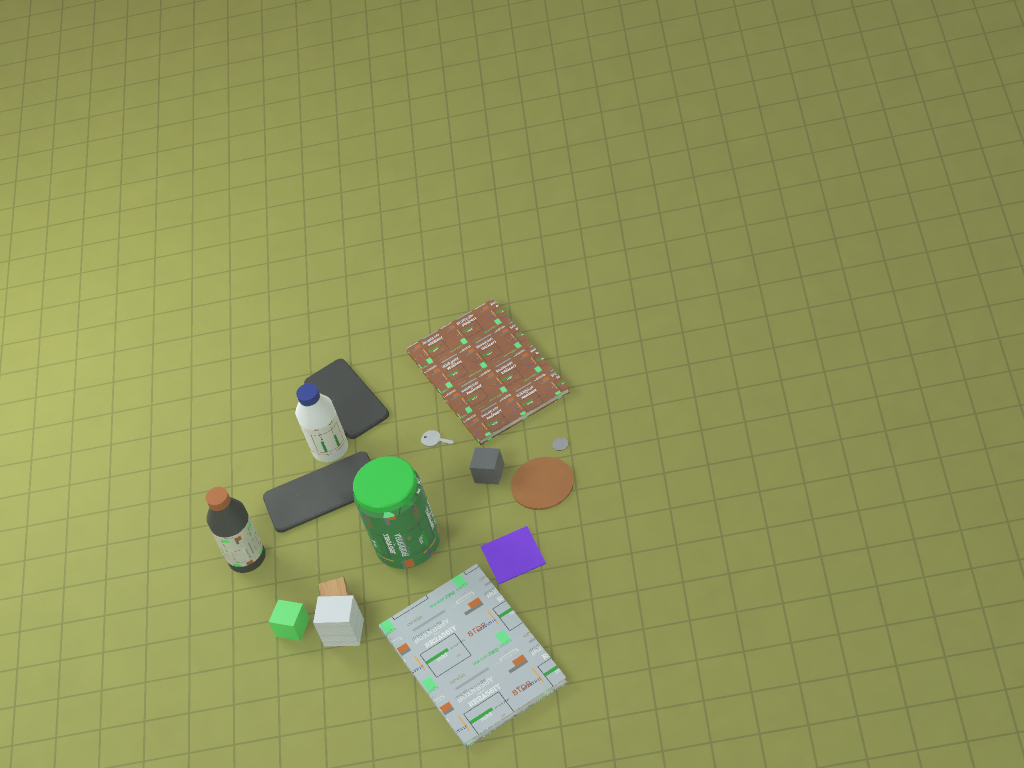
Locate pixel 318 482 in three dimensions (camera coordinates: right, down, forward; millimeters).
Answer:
(-267, 136, 2998)

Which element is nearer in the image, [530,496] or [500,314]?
[530,496]

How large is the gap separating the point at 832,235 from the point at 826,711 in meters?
0.784

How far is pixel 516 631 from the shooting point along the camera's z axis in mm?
2775

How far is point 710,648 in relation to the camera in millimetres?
2718

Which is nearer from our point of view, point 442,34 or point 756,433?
point 756,433

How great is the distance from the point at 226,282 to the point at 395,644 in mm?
750

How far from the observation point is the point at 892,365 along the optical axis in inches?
116.02

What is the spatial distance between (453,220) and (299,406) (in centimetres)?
46.8

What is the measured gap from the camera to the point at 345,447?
303.1 cm

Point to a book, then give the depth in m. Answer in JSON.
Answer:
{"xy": [487, 371], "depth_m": 3.065}

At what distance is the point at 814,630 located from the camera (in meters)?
2.706

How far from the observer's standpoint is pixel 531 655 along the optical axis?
2748 millimetres

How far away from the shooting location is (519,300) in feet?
10.345

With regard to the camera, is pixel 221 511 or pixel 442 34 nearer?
pixel 221 511

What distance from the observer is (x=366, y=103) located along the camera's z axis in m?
3.488

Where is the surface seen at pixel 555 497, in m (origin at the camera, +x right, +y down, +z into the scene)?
(0.058, 0.152, 2.909)

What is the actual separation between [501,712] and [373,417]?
0.536 metres
